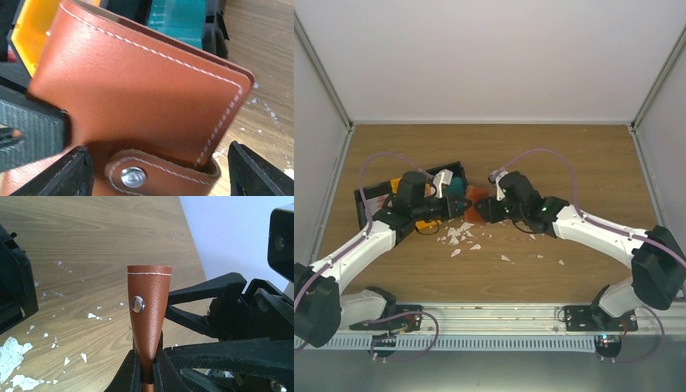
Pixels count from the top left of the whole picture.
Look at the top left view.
Input: Which way must you shift to be aligned with the silver stud located at (x=131, y=177): left or right?
Output: left
